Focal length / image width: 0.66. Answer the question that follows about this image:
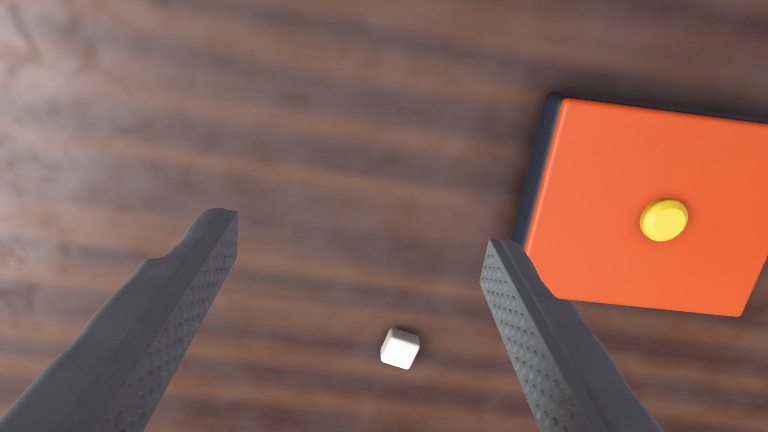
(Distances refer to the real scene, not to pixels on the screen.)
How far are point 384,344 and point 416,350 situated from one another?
2.5 cm

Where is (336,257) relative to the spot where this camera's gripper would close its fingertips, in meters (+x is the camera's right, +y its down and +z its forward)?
(-0.027, 0.019, 0.198)

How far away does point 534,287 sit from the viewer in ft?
0.450

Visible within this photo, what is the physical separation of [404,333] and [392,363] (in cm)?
2.4

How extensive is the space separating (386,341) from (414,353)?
0.074ft

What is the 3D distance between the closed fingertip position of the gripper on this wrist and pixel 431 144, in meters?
0.183

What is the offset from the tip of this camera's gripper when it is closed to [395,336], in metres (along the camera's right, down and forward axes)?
(0.015, 0.079, 0.209)

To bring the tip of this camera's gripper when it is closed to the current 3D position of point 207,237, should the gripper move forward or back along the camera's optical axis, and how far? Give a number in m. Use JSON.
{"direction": "back", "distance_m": 0.027}

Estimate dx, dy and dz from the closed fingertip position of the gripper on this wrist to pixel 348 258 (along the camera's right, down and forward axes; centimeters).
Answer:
(-1.9, 2.0, 19.9)

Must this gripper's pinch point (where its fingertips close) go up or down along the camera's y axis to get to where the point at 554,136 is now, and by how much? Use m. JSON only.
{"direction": "up", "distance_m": 0.057}

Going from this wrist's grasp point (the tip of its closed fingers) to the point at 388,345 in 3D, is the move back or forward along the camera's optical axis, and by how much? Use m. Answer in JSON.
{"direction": "forward", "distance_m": 0.210}

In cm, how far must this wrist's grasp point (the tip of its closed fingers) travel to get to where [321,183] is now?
18.4

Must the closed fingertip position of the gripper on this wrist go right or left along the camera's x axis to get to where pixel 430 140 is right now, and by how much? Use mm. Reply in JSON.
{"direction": "right", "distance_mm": 38}

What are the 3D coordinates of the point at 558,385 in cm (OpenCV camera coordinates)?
(3.6, 3.5, 10.5)

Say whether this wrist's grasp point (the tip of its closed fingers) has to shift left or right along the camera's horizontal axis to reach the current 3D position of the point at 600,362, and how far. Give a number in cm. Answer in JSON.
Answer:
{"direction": "right", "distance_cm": 5.3}

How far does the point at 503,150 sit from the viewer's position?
0.340 metres

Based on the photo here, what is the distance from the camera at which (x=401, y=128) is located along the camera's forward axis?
33.3cm

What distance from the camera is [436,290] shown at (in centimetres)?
37.8

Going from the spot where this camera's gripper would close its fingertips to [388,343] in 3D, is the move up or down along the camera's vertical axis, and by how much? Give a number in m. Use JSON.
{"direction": "down", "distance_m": 0.084}

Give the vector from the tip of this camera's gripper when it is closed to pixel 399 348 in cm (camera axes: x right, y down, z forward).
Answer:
(1.8, 8.8, 20.9)
